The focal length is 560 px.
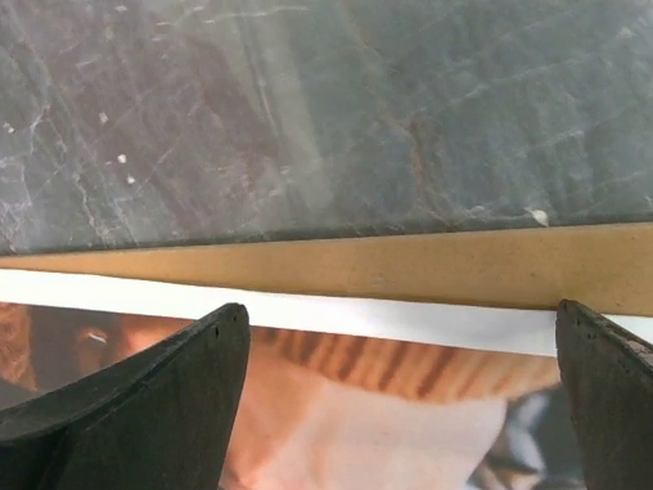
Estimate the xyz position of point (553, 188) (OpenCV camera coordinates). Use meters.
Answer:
(0.057, -0.014, 0.134)

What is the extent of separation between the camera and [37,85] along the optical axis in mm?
189

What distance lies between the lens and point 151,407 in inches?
3.78

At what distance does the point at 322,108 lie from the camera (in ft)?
0.494

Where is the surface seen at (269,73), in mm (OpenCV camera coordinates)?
(-15, -46, 152)

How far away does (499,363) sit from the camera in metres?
0.168

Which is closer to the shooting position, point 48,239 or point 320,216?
point 320,216

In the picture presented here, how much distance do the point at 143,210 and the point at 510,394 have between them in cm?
13.7

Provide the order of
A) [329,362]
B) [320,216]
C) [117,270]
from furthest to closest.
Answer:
[117,270]
[329,362]
[320,216]

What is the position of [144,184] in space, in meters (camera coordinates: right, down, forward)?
(-0.059, -0.020, 0.192)

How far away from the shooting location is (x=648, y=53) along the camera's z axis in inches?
4.35

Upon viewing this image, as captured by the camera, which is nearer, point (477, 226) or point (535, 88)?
point (535, 88)

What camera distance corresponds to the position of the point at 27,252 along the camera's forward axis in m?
0.238

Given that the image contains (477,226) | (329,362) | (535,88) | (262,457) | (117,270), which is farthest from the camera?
(262,457)

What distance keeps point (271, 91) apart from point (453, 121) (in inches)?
1.99

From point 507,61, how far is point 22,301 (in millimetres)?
223

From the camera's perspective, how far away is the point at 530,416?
173mm

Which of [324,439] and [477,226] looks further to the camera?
[324,439]

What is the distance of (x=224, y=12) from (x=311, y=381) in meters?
0.126

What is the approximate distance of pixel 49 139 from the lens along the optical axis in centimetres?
20.0

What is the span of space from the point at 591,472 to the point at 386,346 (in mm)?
81

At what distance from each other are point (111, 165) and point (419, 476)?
0.157 meters

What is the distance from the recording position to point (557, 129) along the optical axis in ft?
0.415
